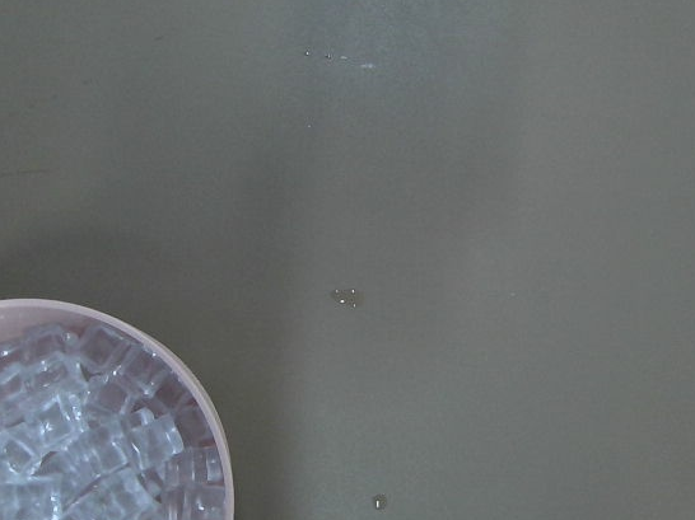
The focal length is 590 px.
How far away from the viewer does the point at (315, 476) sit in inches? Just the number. 15.0
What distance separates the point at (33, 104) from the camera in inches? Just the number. 15.4
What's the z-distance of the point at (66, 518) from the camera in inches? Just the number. 12.3
